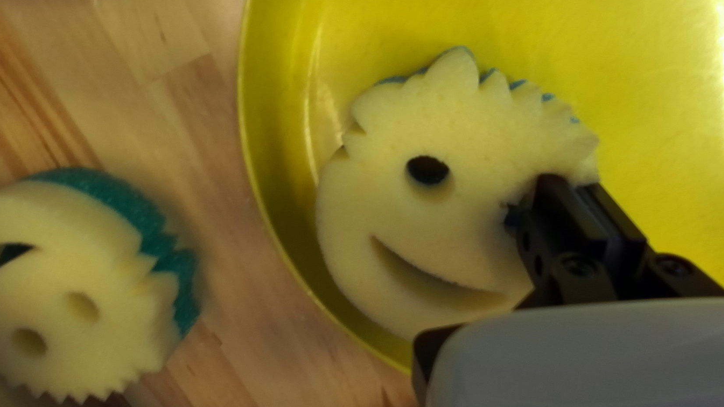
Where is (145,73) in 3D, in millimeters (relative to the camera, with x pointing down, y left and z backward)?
(-53, 88, -195)

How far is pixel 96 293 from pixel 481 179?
0.15 meters

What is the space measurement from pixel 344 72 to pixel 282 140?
0.04 meters

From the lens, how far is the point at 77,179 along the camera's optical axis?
202 millimetres

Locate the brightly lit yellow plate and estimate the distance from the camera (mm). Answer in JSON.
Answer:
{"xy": [641, 80], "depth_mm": 172}

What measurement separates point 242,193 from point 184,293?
55 mm

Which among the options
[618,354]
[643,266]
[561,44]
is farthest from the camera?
[561,44]

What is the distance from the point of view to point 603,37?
168mm

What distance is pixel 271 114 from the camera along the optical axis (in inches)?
6.98

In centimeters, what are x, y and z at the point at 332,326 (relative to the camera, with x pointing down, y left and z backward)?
(6.1, 1.5, -23.1)

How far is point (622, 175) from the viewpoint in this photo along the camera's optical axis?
185 millimetres

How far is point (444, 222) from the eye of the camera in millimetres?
162

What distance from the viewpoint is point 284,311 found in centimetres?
23.1

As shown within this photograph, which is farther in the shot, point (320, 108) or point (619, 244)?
point (320, 108)

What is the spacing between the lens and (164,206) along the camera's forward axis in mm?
217

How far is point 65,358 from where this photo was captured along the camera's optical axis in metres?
0.20

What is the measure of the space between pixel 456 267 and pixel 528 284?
2.6 cm

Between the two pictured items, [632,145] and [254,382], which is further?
[254,382]
